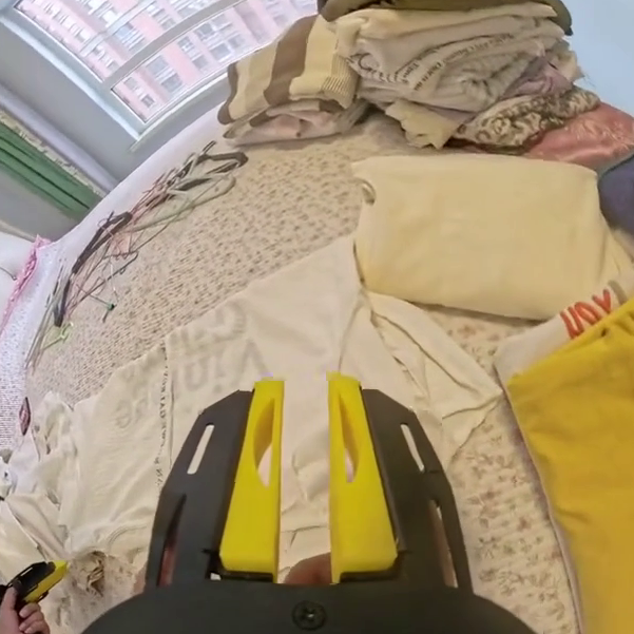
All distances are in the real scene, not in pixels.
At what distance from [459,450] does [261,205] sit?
0.538m

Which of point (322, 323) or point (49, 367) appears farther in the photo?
point (49, 367)

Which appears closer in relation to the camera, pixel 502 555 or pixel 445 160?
pixel 502 555

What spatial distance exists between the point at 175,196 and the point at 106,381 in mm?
553

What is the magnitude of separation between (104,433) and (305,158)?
680 millimetres

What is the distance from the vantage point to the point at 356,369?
0.313 m

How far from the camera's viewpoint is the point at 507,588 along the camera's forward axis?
14.8cm

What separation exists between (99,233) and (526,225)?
1280 millimetres

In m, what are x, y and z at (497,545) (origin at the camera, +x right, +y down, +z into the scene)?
(0.162, 0.187, 0.174)

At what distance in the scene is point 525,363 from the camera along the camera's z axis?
19.7 centimetres

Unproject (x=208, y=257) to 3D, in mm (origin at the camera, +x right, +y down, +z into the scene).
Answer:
(-210, -121, 557)

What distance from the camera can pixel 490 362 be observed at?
0.848 feet

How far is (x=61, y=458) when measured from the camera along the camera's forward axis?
0.439m

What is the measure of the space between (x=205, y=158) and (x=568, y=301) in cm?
94.8

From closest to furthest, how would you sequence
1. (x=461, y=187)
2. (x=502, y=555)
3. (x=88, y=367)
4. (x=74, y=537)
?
(x=502, y=555) < (x=461, y=187) < (x=74, y=537) < (x=88, y=367)

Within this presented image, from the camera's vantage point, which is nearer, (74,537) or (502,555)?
(502,555)

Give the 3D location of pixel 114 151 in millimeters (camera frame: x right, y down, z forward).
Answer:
(-1414, -1284, 1703)

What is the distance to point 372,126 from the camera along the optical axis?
0.562 meters

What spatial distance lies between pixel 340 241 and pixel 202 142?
0.857 meters

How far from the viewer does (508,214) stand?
0.827 ft

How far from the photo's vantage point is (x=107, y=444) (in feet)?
1.429

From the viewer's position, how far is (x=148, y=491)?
1.147 feet

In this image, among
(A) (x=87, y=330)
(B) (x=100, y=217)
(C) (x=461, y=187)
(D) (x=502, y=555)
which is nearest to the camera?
(D) (x=502, y=555)
